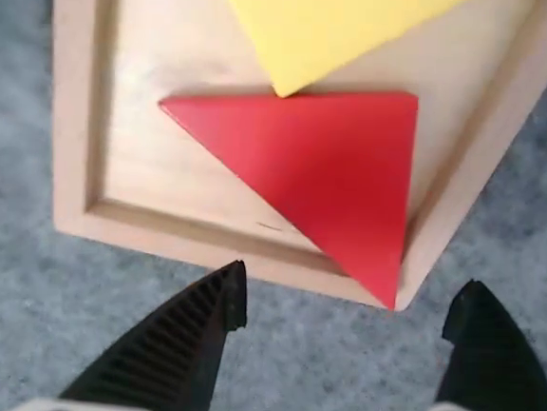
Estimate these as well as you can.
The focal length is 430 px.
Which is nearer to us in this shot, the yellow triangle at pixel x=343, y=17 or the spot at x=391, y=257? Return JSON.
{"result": "yellow triangle at pixel x=343, y=17"}
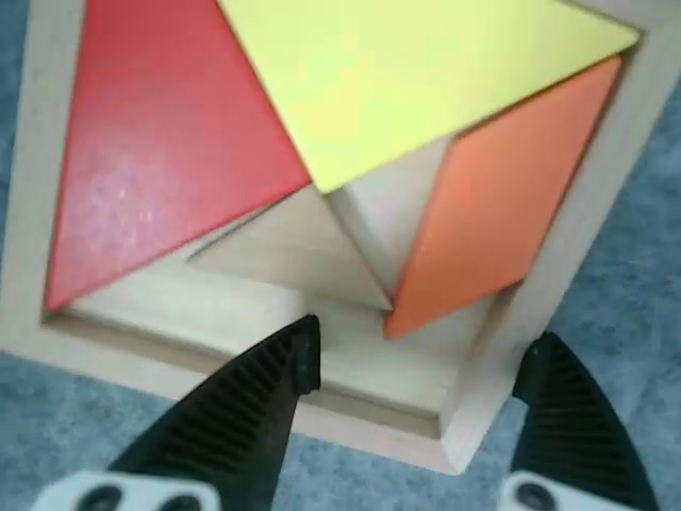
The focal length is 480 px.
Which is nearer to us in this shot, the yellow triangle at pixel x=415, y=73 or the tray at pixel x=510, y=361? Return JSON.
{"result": "yellow triangle"}
